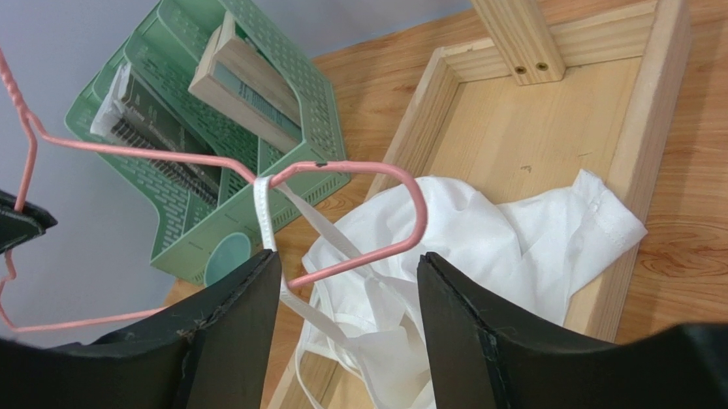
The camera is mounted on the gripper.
Tell me how far it is between pixel column 241, row 381 and the wooden tray seen at column 655, row 79.
A) 48.4 cm
B) 17.4 cm
C) 34.4 cm
D) 24.5 cm
=> C) 34.4 cm
Give me the depth of pixel column 213, row 402.
A) 5.4 cm
B) 12.1 cm
C) 8.1 cm
D) 3.6 cm
=> C) 8.1 cm
How far apart, point to point, are pixel column 185, row 98 and pixel column 60, row 83?
A) 13.1 cm
B) 22.3 cm
=> B) 22.3 cm
Verify: the wooden tray seen at column 655, row 79 has smaller depth from the camera than pixel column 211, row 47.
A) No
B) Yes
=> B) Yes
How far from the camera would you say pixel column 538, row 164 is?
A) 38.9 cm
B) 24.4 cm
=> A) 38.9 cm
